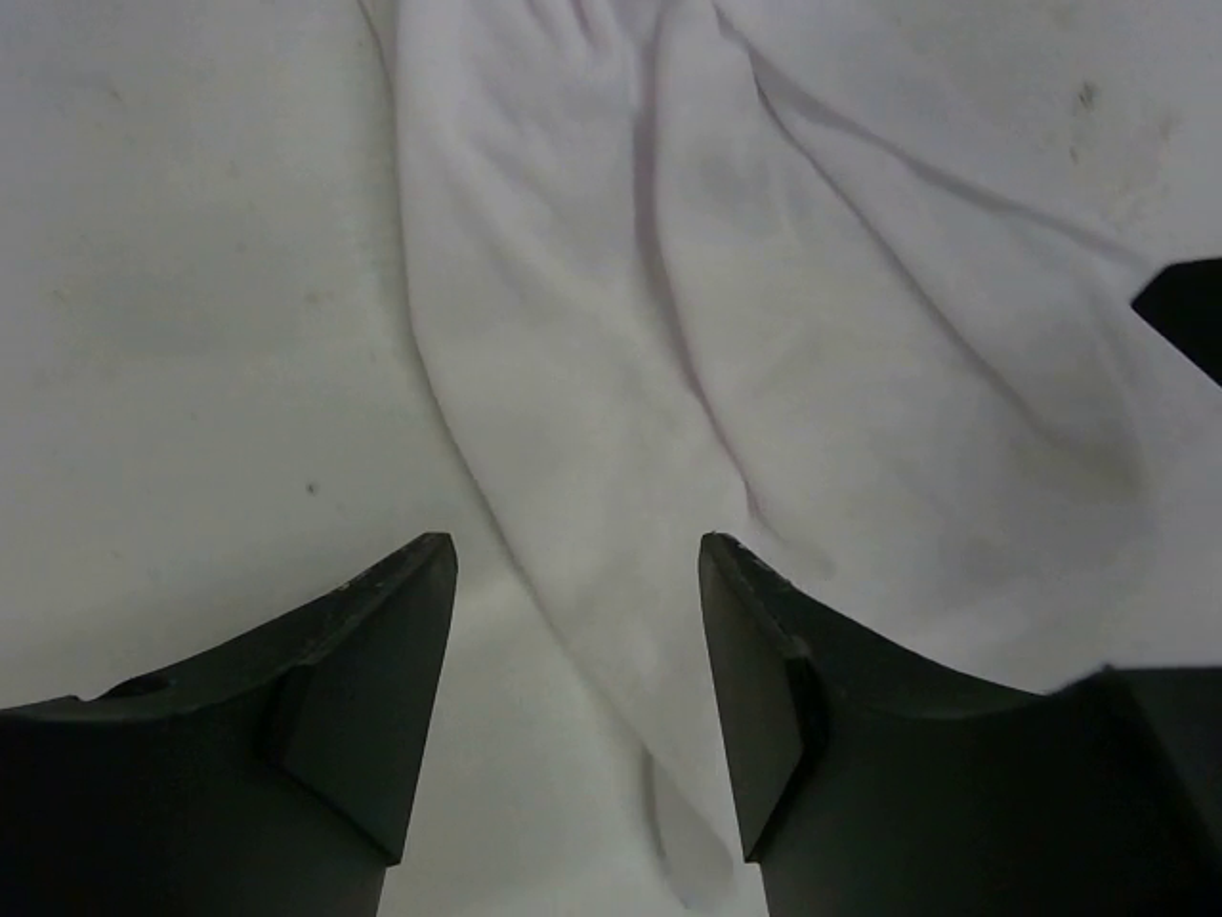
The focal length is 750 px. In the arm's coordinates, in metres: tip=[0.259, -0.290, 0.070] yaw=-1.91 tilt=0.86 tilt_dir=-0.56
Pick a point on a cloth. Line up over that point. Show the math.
Cloth: pixel (739, 285)
Going straight down, the gripper lands at: (528, 519)
Offset right in the picture ≈ 0.062 m
Offset up in the picture ≈ 0.067 m
Picture right, in the arm's axes = (cos(yaw), sin(yaw)) = (cos(-1.91), sin(-1.91)) = (-0.333, -0.943)
Picture up, in the arm's axes = (-sin(yaw), cos(yaw)) = (0.943, -0.333)
Move = offset right · picture right + offset up · picture up = 0.062 · (-0.333, -0.943) + 0.067 · (0.943, -0.333) = (0.043, -0.081) m
Goal = tip + move = (0.259, -0.290) + (0.043, -0.081) = (0.302, -0.371) m
Distance to move = √(0.043² + (-0.081)²) = 0.092 m
Lined up to begin with (within 0.02 m)? 0.092 ≥ 0.02, so no
